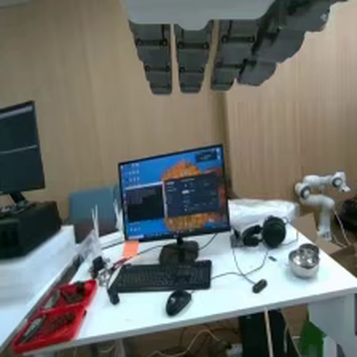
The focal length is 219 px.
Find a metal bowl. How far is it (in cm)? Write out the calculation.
Location: (305, 260)
Edges: (289, 263), (317, 263)
Size in the image = 317 - 289 = 28 px
Actual size ≈ 10.3 cm
Depth = focal length * actual size / size in the image = 219 * 10.3 / 28 = 80.6 cm
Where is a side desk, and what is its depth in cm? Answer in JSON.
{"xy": [223, 298], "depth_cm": 79.1}
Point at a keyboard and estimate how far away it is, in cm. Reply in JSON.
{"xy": [161, 276], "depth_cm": 95.4}
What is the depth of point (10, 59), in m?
2.459
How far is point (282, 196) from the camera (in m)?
2.601
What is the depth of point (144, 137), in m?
2.636
